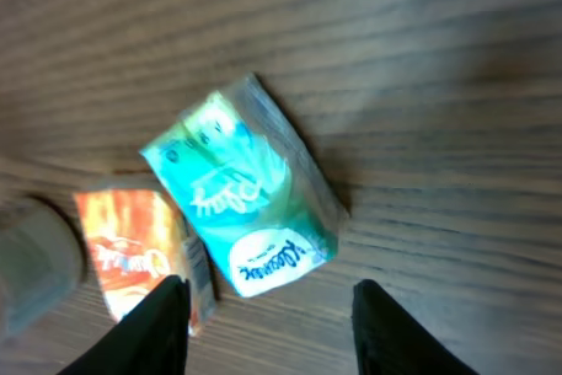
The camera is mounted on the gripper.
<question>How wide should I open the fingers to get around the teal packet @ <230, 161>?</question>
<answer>5.0 cm</answer>
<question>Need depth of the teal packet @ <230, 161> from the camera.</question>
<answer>13.6 cm</answer>
